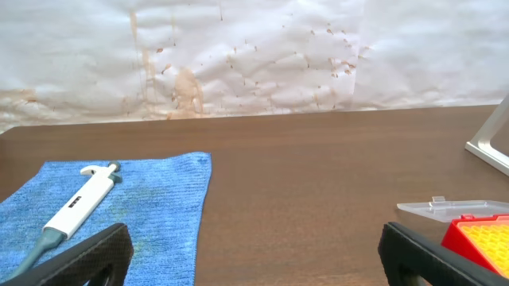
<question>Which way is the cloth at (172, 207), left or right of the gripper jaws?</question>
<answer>Left, I think.</answer>
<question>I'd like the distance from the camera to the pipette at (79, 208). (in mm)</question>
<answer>327 millimetres or so.</answer>
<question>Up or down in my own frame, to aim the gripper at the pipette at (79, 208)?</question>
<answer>Move down.</answer>
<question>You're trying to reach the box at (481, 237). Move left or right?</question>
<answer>Pretty sure it's right.</answer>
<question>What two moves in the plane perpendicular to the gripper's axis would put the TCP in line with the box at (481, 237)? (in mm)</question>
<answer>The alignment correction needed for the box at (481, 237) in gripper coordinates is 197 millimetres right and 99 millimetres down.</answer>
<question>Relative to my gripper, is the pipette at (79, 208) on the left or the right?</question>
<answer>Pretty sure it's left.</answer>
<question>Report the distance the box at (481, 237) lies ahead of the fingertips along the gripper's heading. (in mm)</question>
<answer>Still 106 millimetres.</answer>
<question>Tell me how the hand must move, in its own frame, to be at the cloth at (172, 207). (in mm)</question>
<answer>You'd move 116 millimetres left, 156 millimetres down and 192 millimetres forward.</answer>
